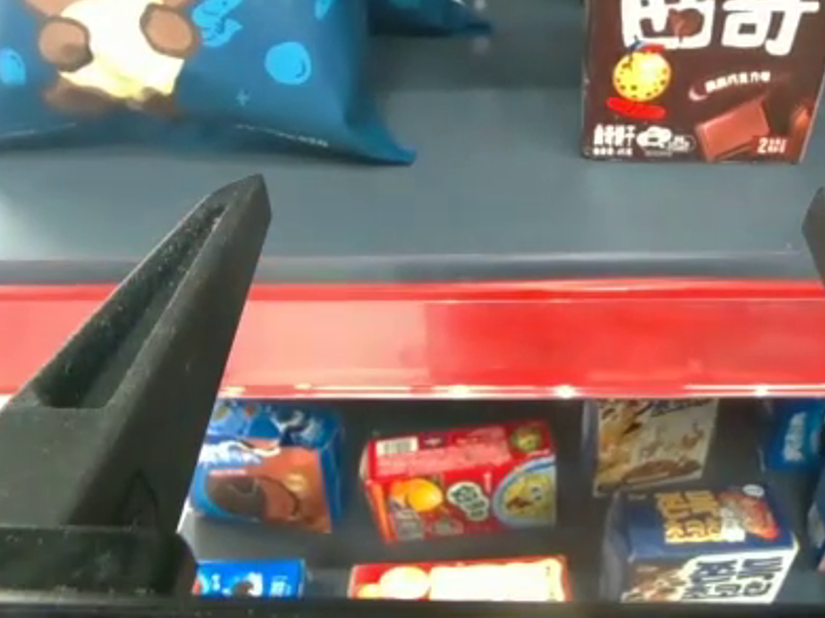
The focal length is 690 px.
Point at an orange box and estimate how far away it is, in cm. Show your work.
Location: (462, 481)
Edges: (366, 491), (556, 471)
Size in pixels = sqrt((556 - 366)^2 + (491 - 471)^2) = 191 px
Real size ≈ 16.1 cm
Distance from the camera = focal length * real size / size in pixels = 690 * 16.1 / 191 = 58.2 cm
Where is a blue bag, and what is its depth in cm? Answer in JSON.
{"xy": [174, 22], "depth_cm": 27.7}
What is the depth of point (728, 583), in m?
0.460
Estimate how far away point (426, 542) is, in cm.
60.6
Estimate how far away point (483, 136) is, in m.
0.329
